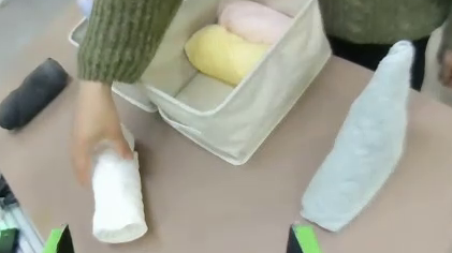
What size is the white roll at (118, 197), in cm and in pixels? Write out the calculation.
Real size ≈ 14.4 cm
Opposite edges: (118, 154), (120, 242)
Size in pixels = sqrt((120 - 118)^2 + (242 - 154)^2) = 88 px
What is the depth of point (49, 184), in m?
0.78
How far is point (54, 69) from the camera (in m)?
0.90
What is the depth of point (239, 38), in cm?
66.2
